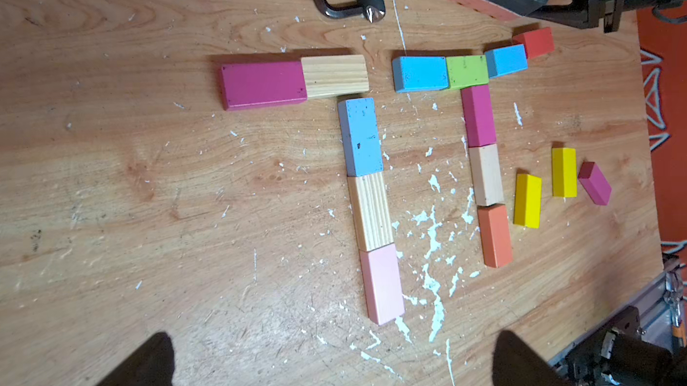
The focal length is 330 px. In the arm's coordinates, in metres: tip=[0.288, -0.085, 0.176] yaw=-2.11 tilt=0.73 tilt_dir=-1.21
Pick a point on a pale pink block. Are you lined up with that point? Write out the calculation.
Pale pink block: pixel (378, 262)
Going straight down, the gripper lands at: (225, 255)
Gap right in the image ~ 0.125 m
Gap up in the image ~ -0.014 m
Image right, in the arm's axes = (cos(yaw), sin(yaw)) = (cos(-2.11), sin(-2.11)) = (-0.513, -0.858)
Image up, in the arm's axes = (-sin(yaw), cos(yaw)) = (0.858, -0.513)
Move = gap right * image right + gap up * image up = 0.125 * (-0.513, -0.858) + (-0.014) * (0.858, -0.513) = (-0.076, -0.100) m
New position = tip + move = (0.288, -0.085) + (-0.076, -0.100) = (0.212, -0.185) m
Distance to move = sqrt((-0.076)**2 + (-0.100)**2) = 0.126 m
Lined up (within 0.02 m)? 0.126 >= 0.02, so no
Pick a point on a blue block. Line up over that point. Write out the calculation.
Blue block: pixel (355, 110)
Going straight down, the gripper lands at: (225, 255)
Gap right in the image ~ 0.099 m
Gap up in the image ~ 0.106 m
Image right, in the arm's axes = (cos(yaw), sin(yaw)) = (cos(-2.11), sin(-2.11)) = (-0.513, -0.858)
Image up, in the arm's axes = (-sin(yaw), cos(yaw)) = (0.858, -0.513)
Move = gap right * image right + gap up * image up = 0.099 * (-0.513, -0.858) + 0.106 * (0.858, -0.513) = (0.040, -0.139) m
New position = tip + move = (0.288, -0.085) + (0.040, -0.139) = (0.328, -0.224) m
Distance to move = sqrt(0.040**2 + (-0.139)**2) = 0.145 m
Lined up already (within 0.02 m)? 0.145 >= 0.02, so no
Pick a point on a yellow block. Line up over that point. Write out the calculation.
Yellow block: pixel (528, 183)
Going straight down, the gripper lands at: (225, 255)
Gap right in the image ~ 0.337 m
Gap up in the image ~ 0.050 m
Image right, in the arm's axes = (cos(yaw), sin(yaw)) = (cos(-2.11), sin(-2.11)) = (-0.513, -0.858)
Image up, in the arm's axes = (-sin(yaw), cos(yaw)) = (0.858, -0.513)
Move = gap right * image right + gap up * image up = 0.337 * (-0.513, -0.858) + 0.050 * (0.858, -0.513) = (-0.130, -0.315) m
New position = tip + move = (0.288, -0.085) + (-0.130, -0.315) = (0.158, -0.400) m
Distance to move = sqrt((-0.130)**2 + (-0.315)**2) = 0.341 m
Lined up already (within 0.02 m)? 0.341 >= 0.02, so no
